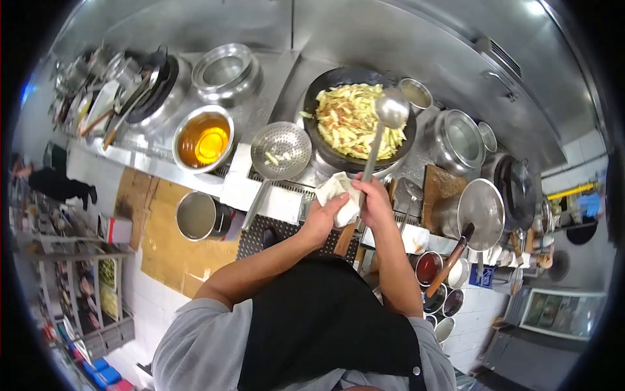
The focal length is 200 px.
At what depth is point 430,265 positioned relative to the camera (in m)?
0.77

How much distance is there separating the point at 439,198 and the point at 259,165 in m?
0.86

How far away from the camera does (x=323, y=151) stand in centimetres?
68.3

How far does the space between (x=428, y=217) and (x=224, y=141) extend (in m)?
1.01

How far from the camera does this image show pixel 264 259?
1.321ft

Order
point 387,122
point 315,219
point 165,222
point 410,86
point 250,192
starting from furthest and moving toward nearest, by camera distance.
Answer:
1. point 165,222
2. point 410,86
3. point 250,192
4. point 387,122
5. point 315,219

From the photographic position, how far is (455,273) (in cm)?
74.4

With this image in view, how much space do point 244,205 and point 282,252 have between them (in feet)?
1.33

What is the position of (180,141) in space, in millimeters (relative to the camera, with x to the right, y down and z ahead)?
(-584, -240, 701)

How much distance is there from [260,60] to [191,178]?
713 mm

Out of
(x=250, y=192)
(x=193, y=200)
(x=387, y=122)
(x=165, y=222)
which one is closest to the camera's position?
(x=387, y=122)

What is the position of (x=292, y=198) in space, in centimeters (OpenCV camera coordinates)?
(-8.7, 0.5, 74.3)

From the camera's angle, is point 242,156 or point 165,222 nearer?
point 242,156

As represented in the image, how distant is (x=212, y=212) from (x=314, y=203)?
848 mm

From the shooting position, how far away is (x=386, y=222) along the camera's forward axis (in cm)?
42.1

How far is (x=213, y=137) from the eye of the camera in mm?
778

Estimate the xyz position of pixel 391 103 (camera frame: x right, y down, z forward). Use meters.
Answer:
(0.234, -0.290, 0.544)

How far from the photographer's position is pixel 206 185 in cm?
71.3

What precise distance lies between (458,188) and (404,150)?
463 mm

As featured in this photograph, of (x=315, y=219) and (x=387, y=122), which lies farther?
(x=387, y=122)

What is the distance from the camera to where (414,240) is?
0.77 meters

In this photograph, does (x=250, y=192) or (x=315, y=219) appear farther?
(x=250, y=192)

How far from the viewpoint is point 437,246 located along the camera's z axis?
0.79 meters
